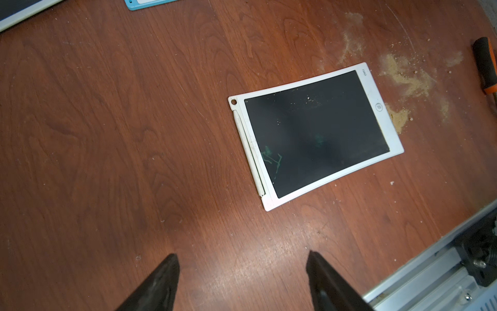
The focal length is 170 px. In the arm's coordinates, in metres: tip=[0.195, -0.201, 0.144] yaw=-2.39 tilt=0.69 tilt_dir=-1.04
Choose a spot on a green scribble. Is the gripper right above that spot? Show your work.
Green scribble: pixel (266, 153)
Going straight down, the gripper lands at: (226, 224)
Offset right in the image ~ 0.054 m
Offset up in the image ~ 0.087 m
Image right, in the arm's axes = (cos(yaw), sin(yaw)) = (cos(-2.39), sin(-2.39)) = (-0.731, -0.683)
Image up, in the arm's axes = (-sin(yaw), cos(yaw)) = (0.683, -0.731)
Move = offset right * image right + offset up * image up = 0.054 * (-0.731, -0.683) + 0.087 * (0.683, -0.731) = (0.020, -0.100) m
Goal = tip + move = (0.195, -0.201) + (0.020, -0.100) = (0.215, -0.301) m
Length of the move = sqrt(0.020**2 + (-0.100)**2) = 0.102 m
Lined up (within 0.02 m)? 0.102 >= 0.02, so no
